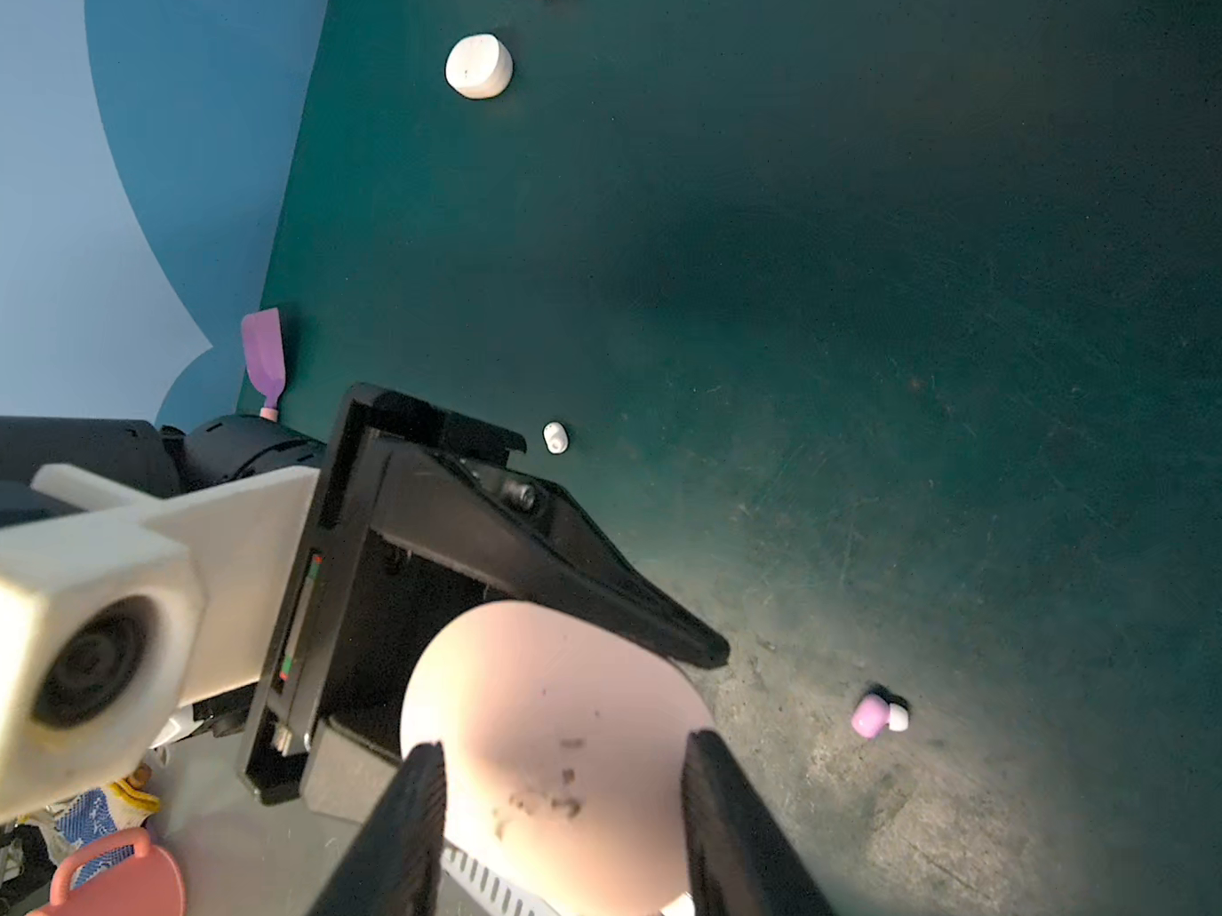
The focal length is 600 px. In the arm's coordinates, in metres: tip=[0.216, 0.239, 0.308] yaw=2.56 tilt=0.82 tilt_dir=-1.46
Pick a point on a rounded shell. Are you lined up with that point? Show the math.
Rounded shell: at (550, 733)
Going straight down, the gripper lands at: (543, 766)
Offset right in the image ~ 0.003 m
Offset up in the image ~ 0.005 m
Image right, in the arm's axes = (cos(yaw), sin(yaw)) = (cos(2.56), sin(2.56)) = (-0.836, 0.549)
Image up, in the arm's axes = (-sin(yaw), cos(yaw)) = (-0.549, -0.836)
Move = offset right * image right + offset up * image up = 0.003 * (-0.836, 0.549) + 0.005 * (-0.549, -0.836) = (-0.005, -0.003) m
New position = tip + move = (0.216, 0.239) + (-0.005, -0.003) = (0.211, 0.236) m
Distance to move = sqrt((-0.005)**2 + (-0.003)**2) = 0.006 m
Lined up (within 0.02 m)? 0.006 < 0.02, so yes
